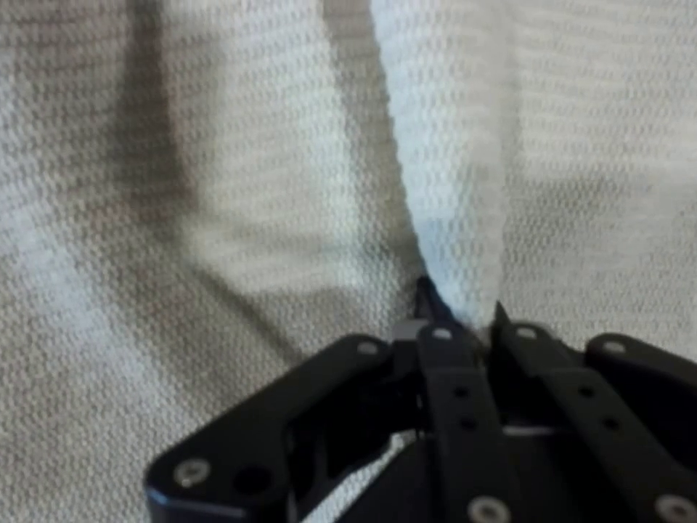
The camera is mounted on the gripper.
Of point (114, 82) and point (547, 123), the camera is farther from point (547, 123).
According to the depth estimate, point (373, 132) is 160 mm from the camera.
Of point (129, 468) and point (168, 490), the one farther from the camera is point (129, 468).
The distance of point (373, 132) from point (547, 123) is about 62 mm.
